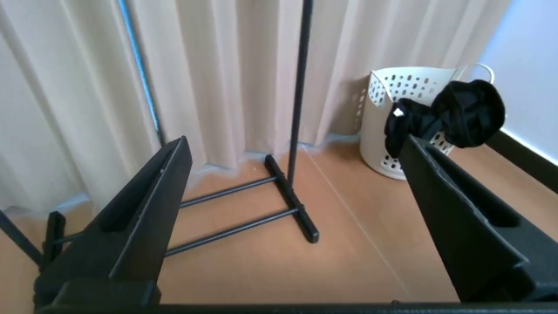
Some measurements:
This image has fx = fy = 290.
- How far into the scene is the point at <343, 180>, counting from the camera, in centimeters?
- approx. 114.0 cm
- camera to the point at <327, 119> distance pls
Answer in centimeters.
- approx. 118.2 cm
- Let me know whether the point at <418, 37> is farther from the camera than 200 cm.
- no
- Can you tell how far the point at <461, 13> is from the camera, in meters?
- approx. 1.066 m
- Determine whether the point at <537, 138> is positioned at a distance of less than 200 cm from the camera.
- yes
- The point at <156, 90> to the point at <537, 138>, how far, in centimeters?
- approx. 144.8 cm
